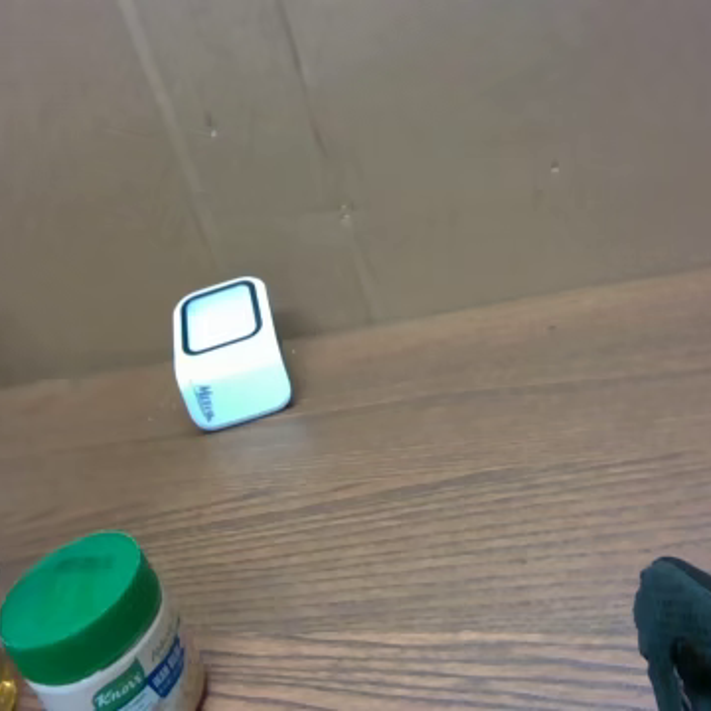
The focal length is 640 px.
tool tip to the jar, distance please
Roughly is fine.

~8in

